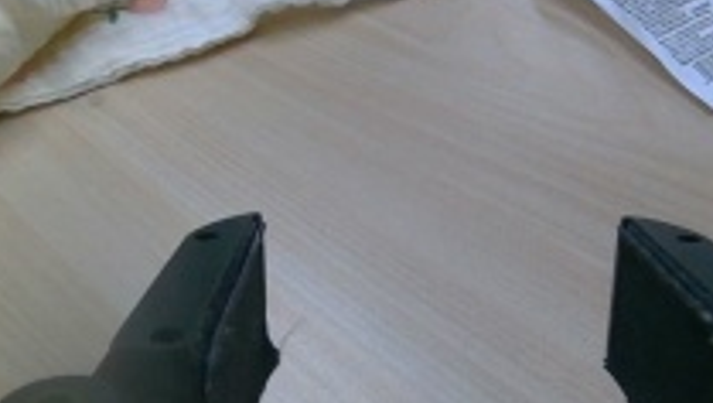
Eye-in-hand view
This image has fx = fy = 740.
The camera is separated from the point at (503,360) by 15.7 centimetres.
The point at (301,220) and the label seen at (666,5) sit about 12.3 centimetres from each other.
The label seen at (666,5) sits 21.4 centimetres from the camera.
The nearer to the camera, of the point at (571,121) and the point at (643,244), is the point at (643,244).
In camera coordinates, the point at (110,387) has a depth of 6.9 centimetres.
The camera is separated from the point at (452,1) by 24.4 centimetres.
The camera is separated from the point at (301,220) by 19.3 centimetres.
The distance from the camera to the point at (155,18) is 26.7 centimetres.
